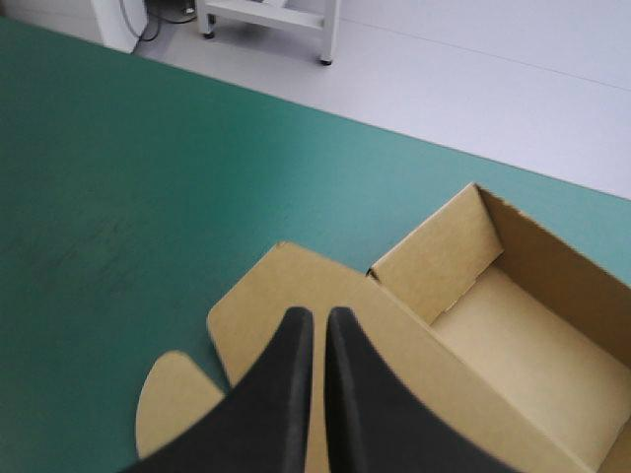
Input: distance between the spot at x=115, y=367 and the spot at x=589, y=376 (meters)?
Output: 0.503
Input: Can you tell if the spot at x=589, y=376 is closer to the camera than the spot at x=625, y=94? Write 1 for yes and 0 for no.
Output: 1
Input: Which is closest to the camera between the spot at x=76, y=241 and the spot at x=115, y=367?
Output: spot at x=115, y=367
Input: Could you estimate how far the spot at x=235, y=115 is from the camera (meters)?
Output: 0.748
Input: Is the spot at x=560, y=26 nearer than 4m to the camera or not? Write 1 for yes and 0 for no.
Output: 1
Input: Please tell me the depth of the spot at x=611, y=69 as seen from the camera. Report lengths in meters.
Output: 2.032
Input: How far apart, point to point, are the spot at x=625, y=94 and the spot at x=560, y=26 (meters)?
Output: 0.482
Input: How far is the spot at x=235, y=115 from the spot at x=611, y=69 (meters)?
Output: 1.917
